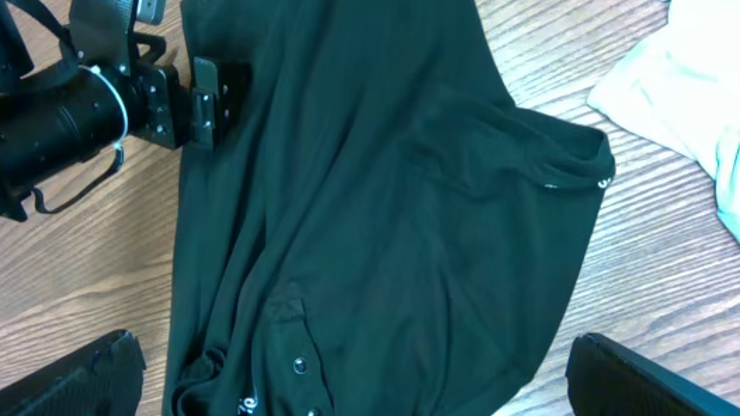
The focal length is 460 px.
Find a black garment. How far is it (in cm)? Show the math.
Pixel: (391, 200)
Edge pixels: (180, 183), (598, 206)
Apparent span = sqrt((598 - 180)**2 + (206 - 183)**2) = 419 px
Actual span ~ 32.9 cm
Depth = focal length * actual span / apparent span = 460 * 32.9 / 419 = 36.1 cm
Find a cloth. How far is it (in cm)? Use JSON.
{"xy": [705, 90], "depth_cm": 29.8}
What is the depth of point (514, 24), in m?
0.352
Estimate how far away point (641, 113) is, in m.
0.312
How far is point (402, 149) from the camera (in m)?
0.342
